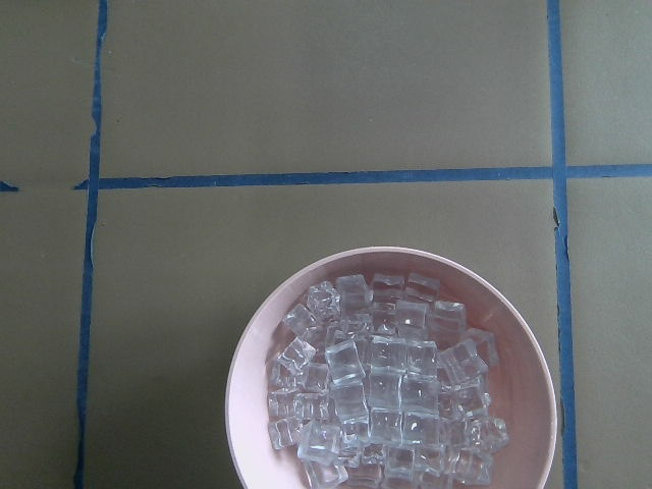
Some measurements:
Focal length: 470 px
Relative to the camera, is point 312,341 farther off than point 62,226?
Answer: no
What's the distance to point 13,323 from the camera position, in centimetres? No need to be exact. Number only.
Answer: 43
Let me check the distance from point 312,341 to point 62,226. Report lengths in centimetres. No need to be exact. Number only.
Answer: 26
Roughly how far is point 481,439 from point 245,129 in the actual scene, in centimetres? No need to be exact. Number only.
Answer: 31
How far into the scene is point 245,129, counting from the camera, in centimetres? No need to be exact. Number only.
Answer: 42
